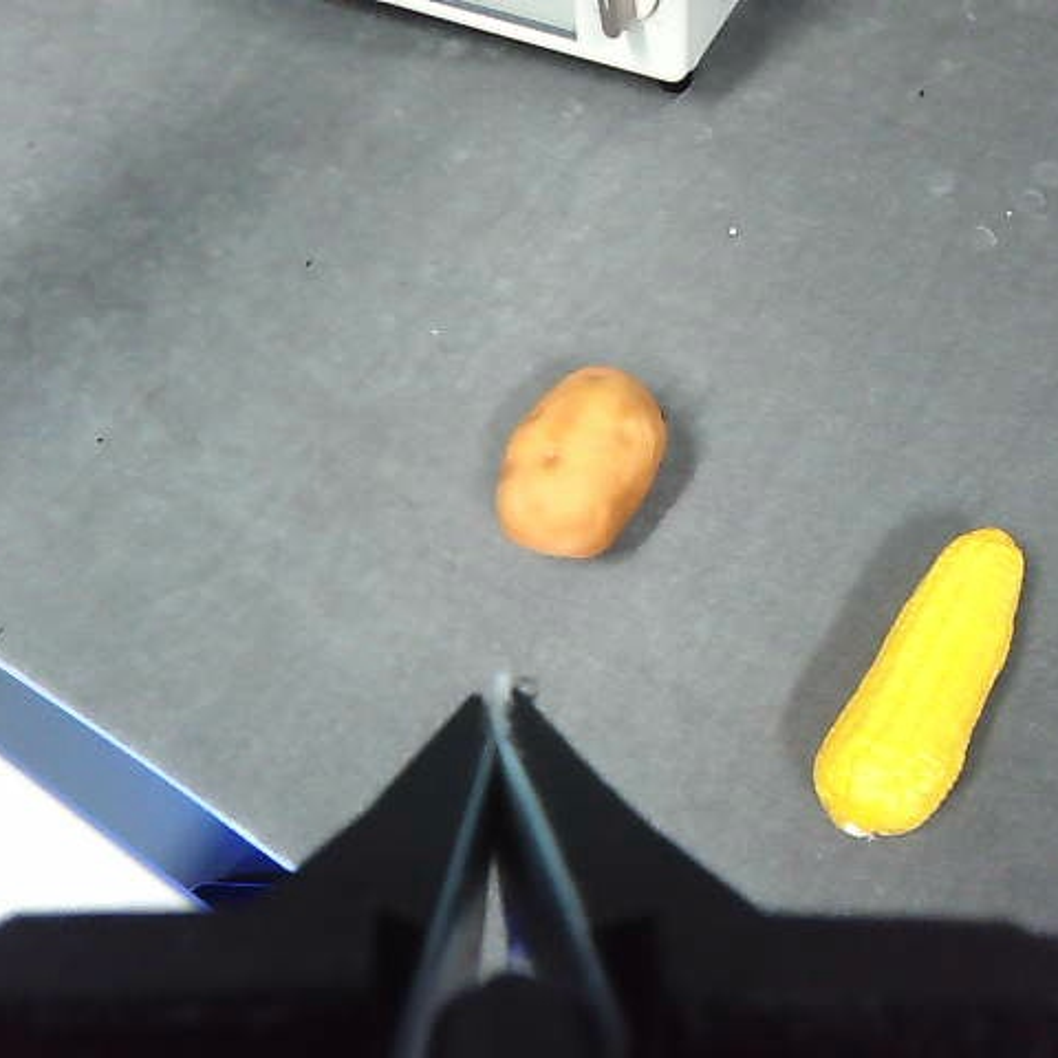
The yellow corn cob doesn't move. Which way, right or left, does the potato need to travel in the image to reach it?
right
In screen terms, is the potato up or down from the yellow corn cob?
up
Is the potato too wide to fit between gripper fingers opened all the way to 30 millimeters?
yep
